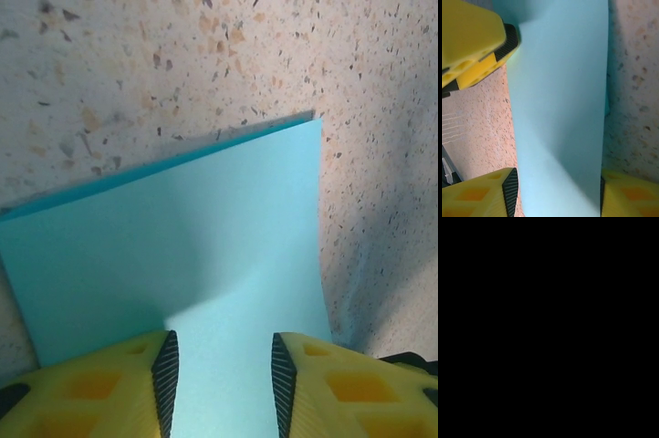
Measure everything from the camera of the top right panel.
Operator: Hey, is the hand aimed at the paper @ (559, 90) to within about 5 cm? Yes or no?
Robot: Yes
